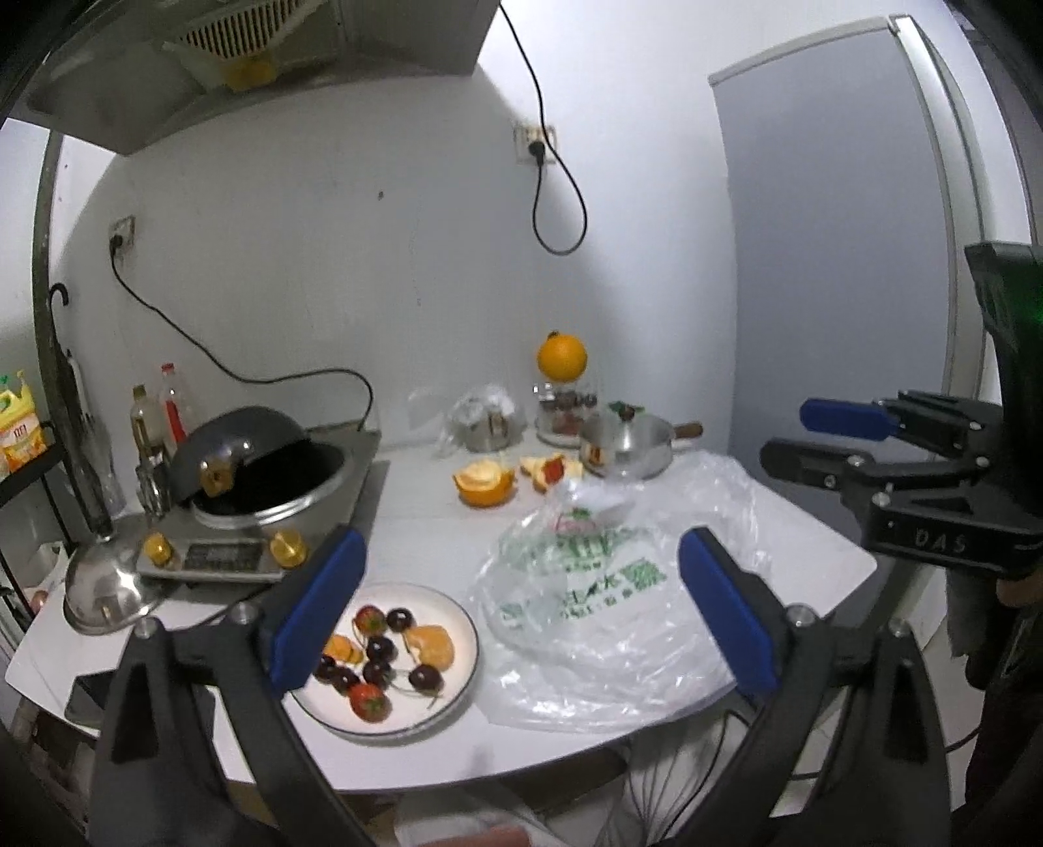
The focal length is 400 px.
- On the horizontal interval spanning the centers of the whole orange at (x=562, y=354) and the dark cherry at (x=399, y=619), which end, left or right, is the whole orange at (x=562, y=354) at?
(A) left
(B) right
- (B) right
- To stretch a string straight from the camera to one object, which needs the longer string, the whole orange at (x=562, y=354) or the dark cherry at (x=399, y=619)?
(A) the dark cherry
(B) the whole orange
- (B) the whole orange
- If a caption for this image read 'the whole orange at (x=562, y=354) is on the right, the dark cherry at (x=399, y=619) is on the left', would the caption contain an error?
(A) no
(B) yes
- (A) no
- Dragging both straight at the camera, does the whole orange at (x=562, y=354) reach it after the dark cherry at (x=399, y=619)?
(A) no
(B) yes
- (B) yes
